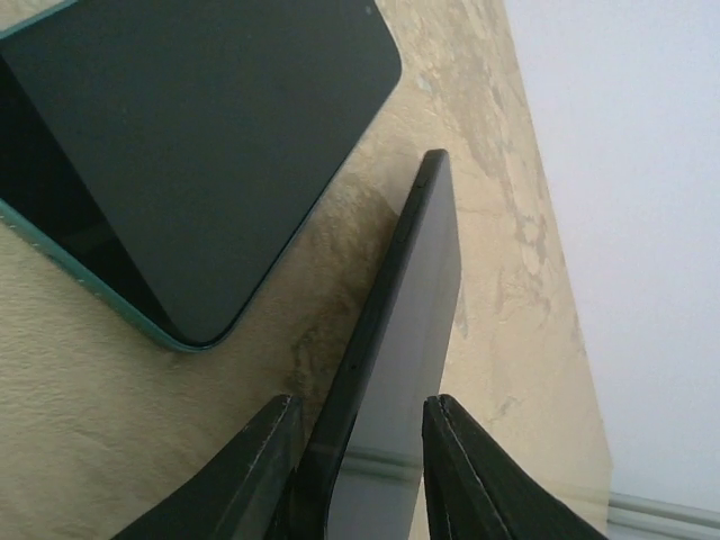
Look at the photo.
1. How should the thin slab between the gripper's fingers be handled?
Hold it gently but firmly by its two flat faces, so it doesn't slip or get scratched.
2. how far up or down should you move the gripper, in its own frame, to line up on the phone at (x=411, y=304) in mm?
up: 6 mm
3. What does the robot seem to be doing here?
It seems to be gripping or about to grip a thin, dark-edged slab standing between its fingers.
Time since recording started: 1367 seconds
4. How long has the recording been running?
The recording has been running for 1367 seconds.
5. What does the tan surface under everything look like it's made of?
Stone or a stone-look laminate
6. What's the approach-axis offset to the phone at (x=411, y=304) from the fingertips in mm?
39 mm
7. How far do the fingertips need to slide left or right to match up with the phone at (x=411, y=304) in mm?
right: 14 mm
